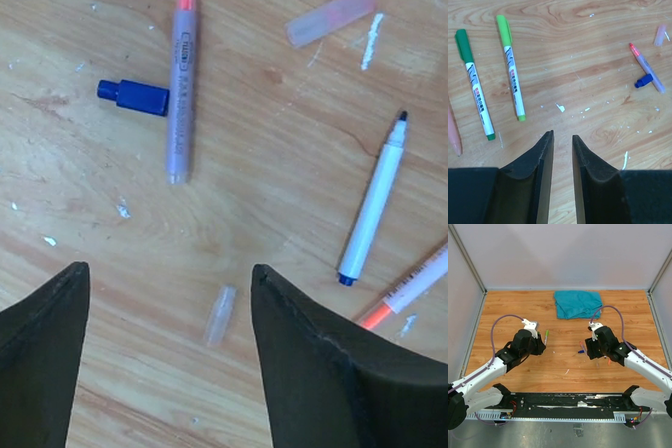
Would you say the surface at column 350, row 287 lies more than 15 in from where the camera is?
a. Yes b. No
b
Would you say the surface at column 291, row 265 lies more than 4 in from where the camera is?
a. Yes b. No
a
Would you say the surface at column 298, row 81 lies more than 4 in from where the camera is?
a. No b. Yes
b
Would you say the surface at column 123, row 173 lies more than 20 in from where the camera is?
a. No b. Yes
a
